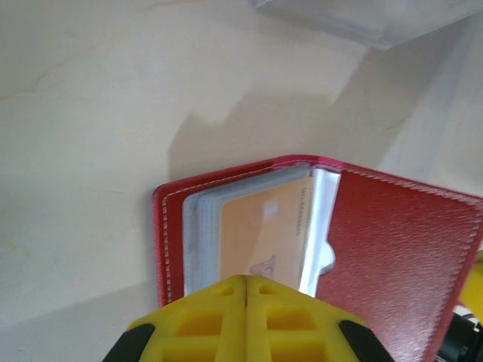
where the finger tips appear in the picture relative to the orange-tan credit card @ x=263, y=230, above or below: below
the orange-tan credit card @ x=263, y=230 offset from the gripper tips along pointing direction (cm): 3.2
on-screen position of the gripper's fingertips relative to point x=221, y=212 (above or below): below
